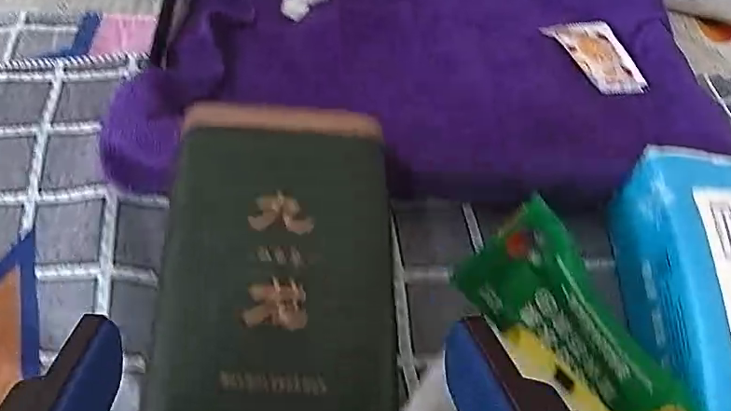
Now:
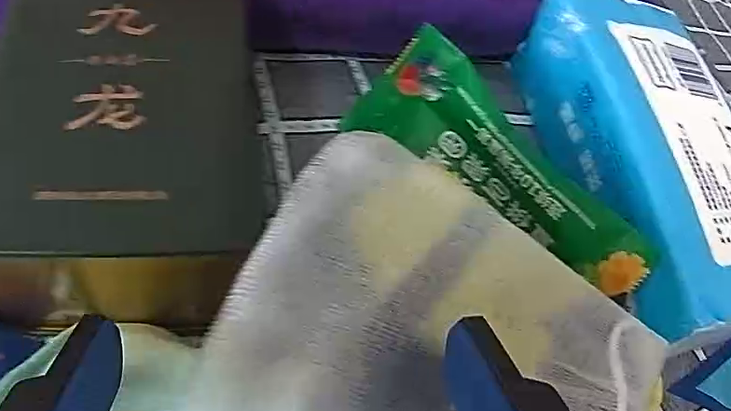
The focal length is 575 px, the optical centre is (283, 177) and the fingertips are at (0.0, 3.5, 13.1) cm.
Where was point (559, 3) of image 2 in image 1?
[653, 169]
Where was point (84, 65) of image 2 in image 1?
[255, 258]
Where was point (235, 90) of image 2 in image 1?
[380, 288]
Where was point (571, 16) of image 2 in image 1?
[661, 185]
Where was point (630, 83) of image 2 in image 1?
[704, 254]
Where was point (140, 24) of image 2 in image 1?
[301, 217]
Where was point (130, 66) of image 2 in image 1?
[295, 264]
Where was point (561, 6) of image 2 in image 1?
[654, 173]
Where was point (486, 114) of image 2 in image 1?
[577, 283]
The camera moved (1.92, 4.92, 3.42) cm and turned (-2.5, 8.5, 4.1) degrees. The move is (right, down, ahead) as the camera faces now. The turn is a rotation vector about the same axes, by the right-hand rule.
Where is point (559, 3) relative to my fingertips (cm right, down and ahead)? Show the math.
Same point in image 1: (653, 169)
Lens distortion: too large to triangulate
Depth ≈ 21.7 cm
Right of the camera ≈ 11.8 cm
Down from the camera ≈ -7.5 cm
Offset = (right, down, depth) − fingertips = (11.8, -7.5, 21.7) − (0.0, 3.5, 13.1) = (11.8, -11.0, 8.6) cm
Between the fingers? no
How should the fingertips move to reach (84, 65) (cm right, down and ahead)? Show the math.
Same point in image 1: (255, 258)
Lens distortion: small
Corrected for the turn = (255, 258) rotated by (2.5, -8.5, -4.1) degrees = (174, 239)
Parallax in y = 239 − 65 = 174 px
Pixels from centre = 239 − 177 = 62 px
Depth = (focal length × move down − pixels from centre × move ahead) ÷ parallax = (575 × 4.92 − 62 × 3.42) ÷ 174 = (2829 − 212.04) ÷ 174 = 2616.96 ÷ 174 = 15.0 cm
Right of the camera ≈ -5.5 cm
Down from the camera ≈ -3.1 cm
Offset = (right, down, depth) − fingertips = (-5.5, -3.1, 15.0) − (0.0, 3.5, 13.1) = (-5.5, -6.6, 1.9) cm
Between the fingers? no
